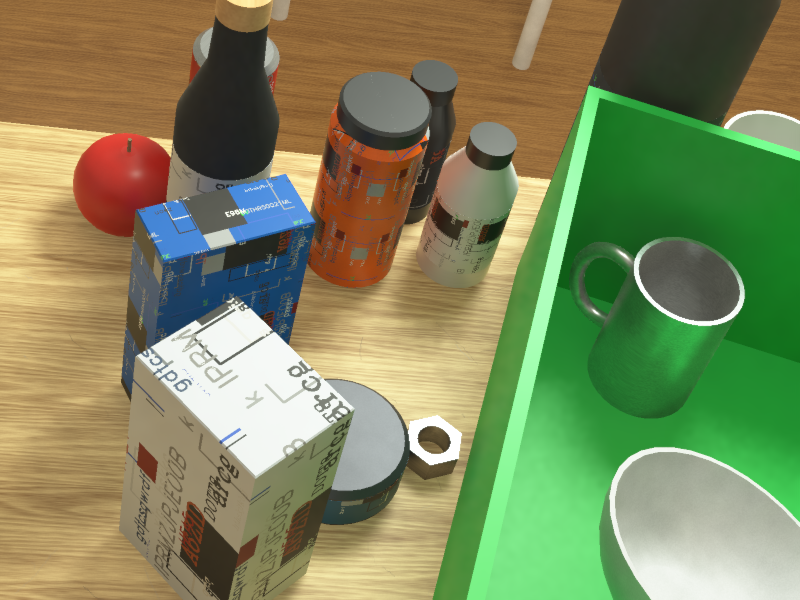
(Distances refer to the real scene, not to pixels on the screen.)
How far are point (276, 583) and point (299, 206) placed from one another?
0.205 m

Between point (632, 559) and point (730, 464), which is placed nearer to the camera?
point (632, 559)

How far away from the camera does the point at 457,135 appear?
2133 mm

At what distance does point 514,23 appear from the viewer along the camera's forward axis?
7.626ft

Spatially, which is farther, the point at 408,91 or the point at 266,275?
the point at 408,91

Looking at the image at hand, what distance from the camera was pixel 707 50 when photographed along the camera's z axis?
2.790ft

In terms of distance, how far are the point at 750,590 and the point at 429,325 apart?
0.924 ft

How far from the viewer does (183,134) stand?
2.738ft

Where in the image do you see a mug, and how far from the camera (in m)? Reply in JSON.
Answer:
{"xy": [648, 339], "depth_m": 0.888}

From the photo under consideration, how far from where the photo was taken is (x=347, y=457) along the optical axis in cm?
83.8

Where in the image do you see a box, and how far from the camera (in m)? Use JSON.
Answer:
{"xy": [229, 458], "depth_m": 0.676}

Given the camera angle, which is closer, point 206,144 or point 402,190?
point 206,144

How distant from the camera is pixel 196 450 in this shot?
0.697 m

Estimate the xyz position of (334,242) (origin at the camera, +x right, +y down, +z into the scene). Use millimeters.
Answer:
(-42, -37, 929)

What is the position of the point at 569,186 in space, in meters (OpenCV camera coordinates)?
(0.095, -0.064, 0.819)

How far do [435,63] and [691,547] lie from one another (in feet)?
1.155

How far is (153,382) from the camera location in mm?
696

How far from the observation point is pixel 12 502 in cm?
81.7

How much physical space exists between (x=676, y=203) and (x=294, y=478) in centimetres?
34.3
